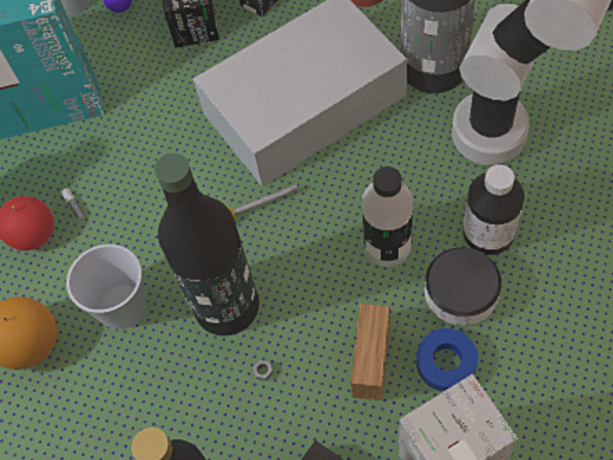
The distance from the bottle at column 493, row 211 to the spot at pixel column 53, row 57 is fifty-four centimetres.
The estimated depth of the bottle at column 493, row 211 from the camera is ninety-nine centimetres.
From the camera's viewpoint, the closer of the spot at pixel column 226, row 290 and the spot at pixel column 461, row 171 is the spot at pixel column 226, row 290.
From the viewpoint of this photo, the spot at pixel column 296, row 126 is one hundred nine centimetres away.
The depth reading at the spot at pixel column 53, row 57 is one hundred ten centimetres.
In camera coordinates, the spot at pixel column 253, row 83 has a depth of one hundred twelve centimetres.
